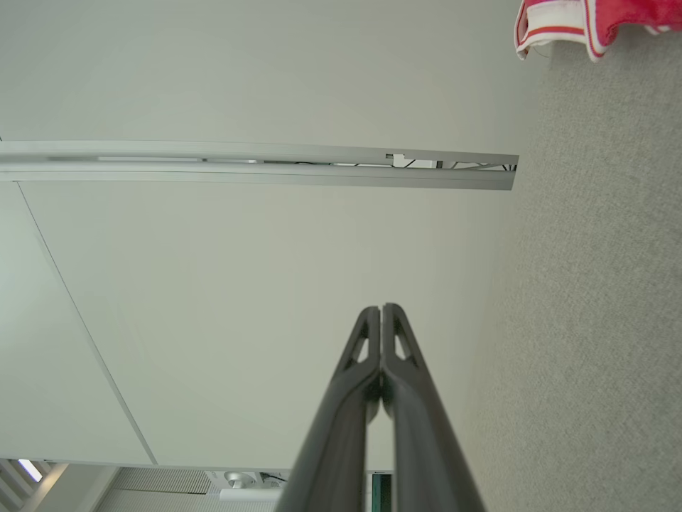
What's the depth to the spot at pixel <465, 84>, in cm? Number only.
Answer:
57.4
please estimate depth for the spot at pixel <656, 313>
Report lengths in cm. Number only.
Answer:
14.7
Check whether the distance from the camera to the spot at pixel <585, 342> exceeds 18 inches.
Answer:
No
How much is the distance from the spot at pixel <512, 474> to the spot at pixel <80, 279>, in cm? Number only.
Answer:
92.0
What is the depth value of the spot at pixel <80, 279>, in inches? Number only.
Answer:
32.6
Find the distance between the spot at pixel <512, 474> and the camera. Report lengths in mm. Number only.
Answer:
290
